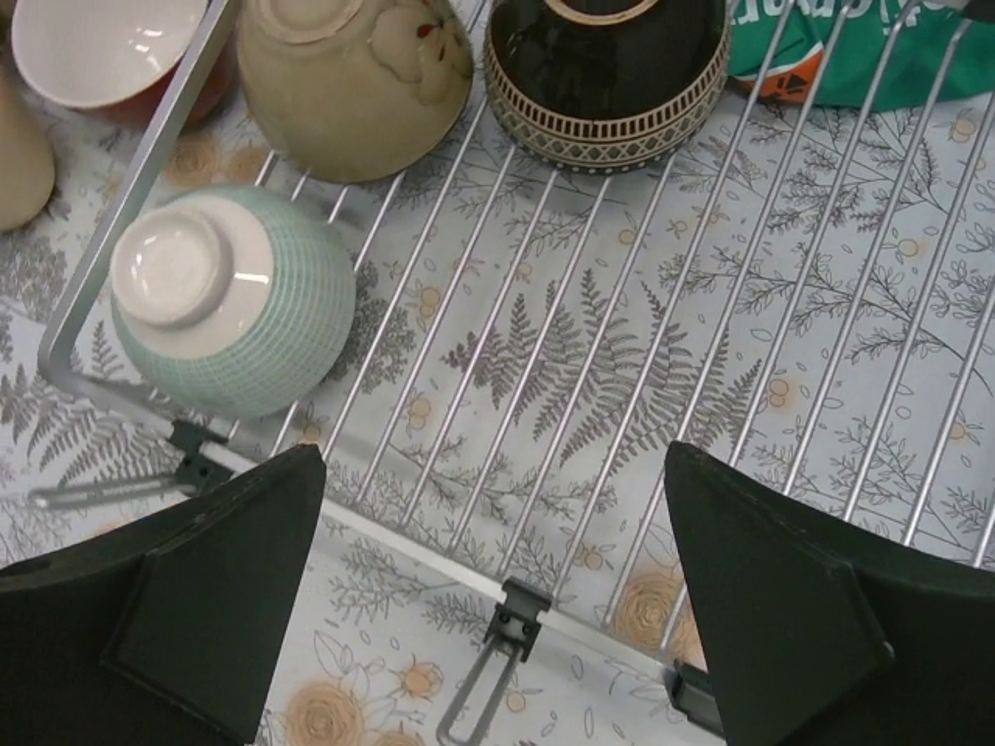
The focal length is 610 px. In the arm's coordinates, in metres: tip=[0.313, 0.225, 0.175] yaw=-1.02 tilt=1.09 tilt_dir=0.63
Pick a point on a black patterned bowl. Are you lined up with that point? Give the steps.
Black patterned bowl: pixel (599, 84)
Where the gripper would land if lowered straight down: (547, 485)
Error right in the image ≈ 0.032 m
Error up in the image ≈ 0.151 m
Image right, in the arm's axes = (cos(yaw), sin(yaw)) = (cos(-1.02), sin(-1.02)) = (0.523, -0.852)
Image up, in the arm's axes = (-sin(yaw), cos(yaw)) = (0.852, 0.523)
Move = error right × image right + error up × image up = 0.032 × (0.523, -0.852) + 0.151 × (0.852, 0.523) = (0.145, 0.052) m
Target = tip + move = (0.313, 0.225) + (0.145, 0.052) = (0.458, 0.277) m
Distance to move = √(0.145² + 0.052²) = 0.154 m
Lined up (within 0.02 m)? 0.154 ≥ 0.02, so no
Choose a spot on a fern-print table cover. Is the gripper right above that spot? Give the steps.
Fern-print table cover: pixel (384, 636)
Where the gripper would land if lowered straight down: (547, 485)
Error right in the image ≈ -0.082 m
Error up in the image ≈ -0.073 m
Image right, in the arm's axes = (cos(yaw), sin(yaw)) = (cos(-1.02), sin(-1.02)) = (0.523, -0.852)
Image up, in the arm's axes = (-sin(yaw), cos(yaw)) = (0.852, 0.523)
Move = error right × image right + error up × image up = -0.082 × (0.523, -0.852) + (-0.073) × (0.852, 0.523) = (-0.105, 0.032) m
Target = tip + move = (0.313, 0.225) + (-0.105, 0.032) = (0.208, 0.257) m
Distance to move = √((-0.105)² + 0.032²) = 0.110 m
Lined up (within 0.02 m)? 0.110 ≥ 0.02, so no
